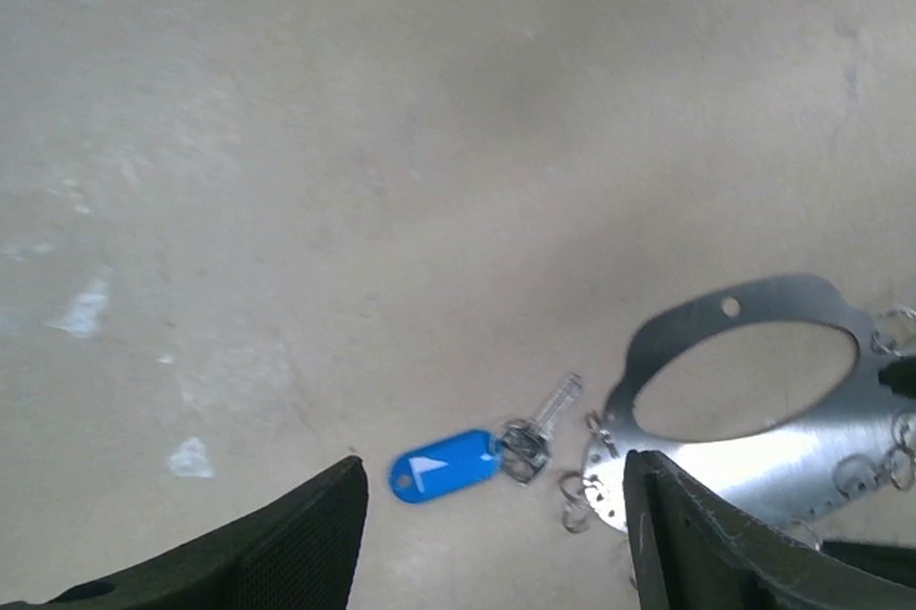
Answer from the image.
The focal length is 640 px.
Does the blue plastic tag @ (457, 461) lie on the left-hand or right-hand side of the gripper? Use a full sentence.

Compared with the jaws, the blue plastic tag @ (457, 461) is off to the left.

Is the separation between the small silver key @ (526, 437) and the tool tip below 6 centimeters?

no

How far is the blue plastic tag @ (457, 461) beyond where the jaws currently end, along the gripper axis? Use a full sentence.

To be level with the blue plastic tag @ (457, 461), the gripper must still advance 6.4 centimeters.

